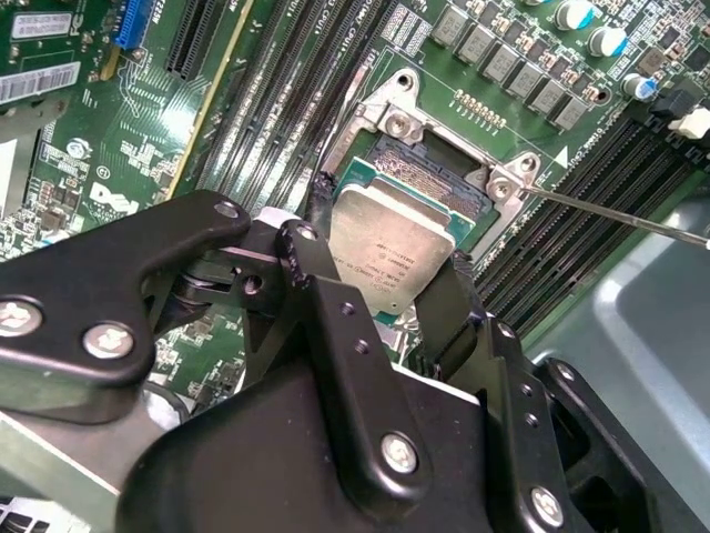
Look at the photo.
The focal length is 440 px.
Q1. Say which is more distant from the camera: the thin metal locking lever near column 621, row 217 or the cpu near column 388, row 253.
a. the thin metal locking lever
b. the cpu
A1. b.

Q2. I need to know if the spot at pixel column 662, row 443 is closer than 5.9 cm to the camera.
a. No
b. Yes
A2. a.

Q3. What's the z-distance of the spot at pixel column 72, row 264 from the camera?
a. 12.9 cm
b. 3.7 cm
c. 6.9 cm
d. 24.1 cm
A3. c.

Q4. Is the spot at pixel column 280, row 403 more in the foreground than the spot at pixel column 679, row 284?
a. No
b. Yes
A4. b.

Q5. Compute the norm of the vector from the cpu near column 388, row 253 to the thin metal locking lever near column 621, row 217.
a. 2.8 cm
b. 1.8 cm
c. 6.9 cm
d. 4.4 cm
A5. c.

